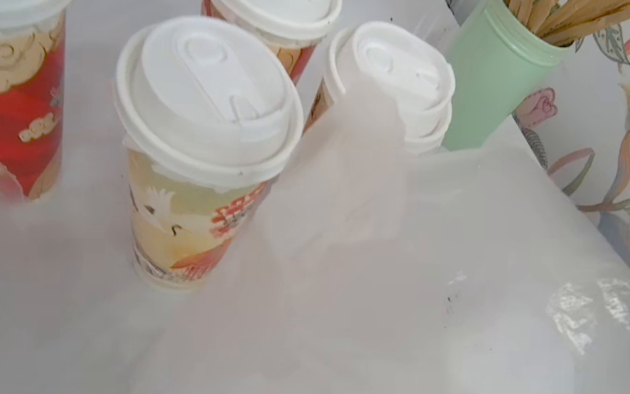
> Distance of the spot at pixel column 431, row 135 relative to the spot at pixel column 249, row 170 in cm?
Looks like 12.6 cm.
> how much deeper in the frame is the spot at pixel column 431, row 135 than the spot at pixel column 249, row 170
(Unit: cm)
Roughly 6.7 cm farther from the camera.
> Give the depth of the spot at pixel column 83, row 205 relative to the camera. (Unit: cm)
Somewhere near 37.2 cm.
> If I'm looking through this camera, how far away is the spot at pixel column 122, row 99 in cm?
Approximately 22.6 cm.
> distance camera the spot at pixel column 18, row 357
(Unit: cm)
30.4 cm.
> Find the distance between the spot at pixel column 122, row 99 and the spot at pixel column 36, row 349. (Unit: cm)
Just about 18.0 cm.
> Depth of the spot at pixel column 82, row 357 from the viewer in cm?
Roughly 31.5 cm from the viewpoint.
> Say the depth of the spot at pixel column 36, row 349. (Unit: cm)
The depth is 30.9 cm.
